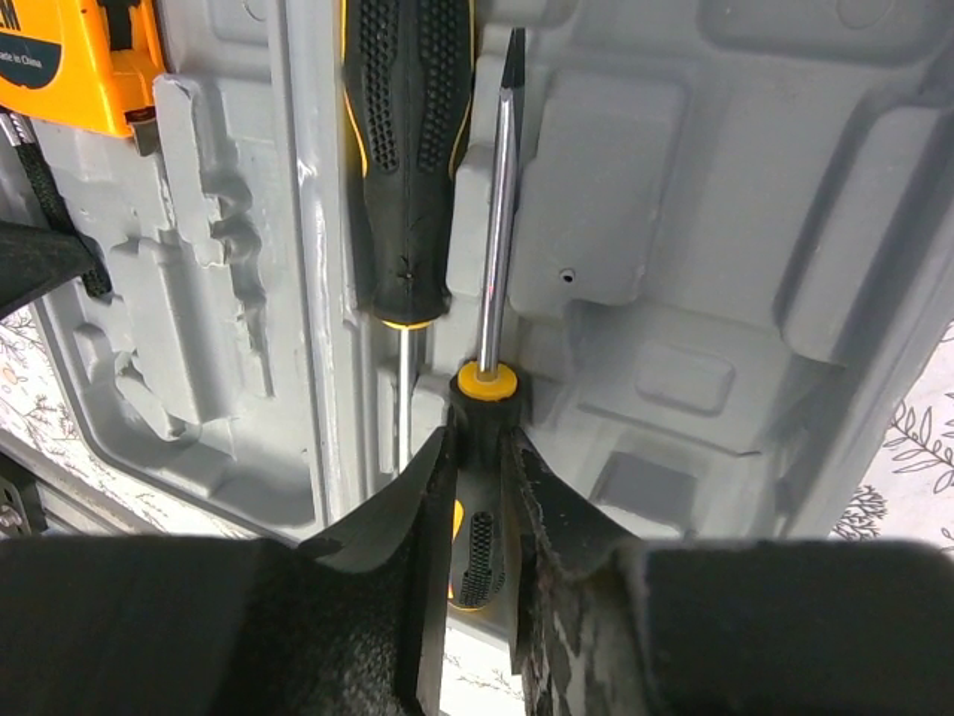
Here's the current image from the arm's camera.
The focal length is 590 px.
Which side of the screwdriver located at (x=406, y=48), right or left in the camera view, faces away from the tape measure located at (x=81, y=60)?
1) left
2) right
2
If I flick the tape measure located at (x=81, y=60) sideways toward whichever left-or-right border of the image is farthest, does it go left or right?
1) left
2) right
2
If a hook dragged the tool case located at (x=734, y=275) horizontally until it reached the nearer side edge of the picture, would it move right or left?
1) left
2) right
2
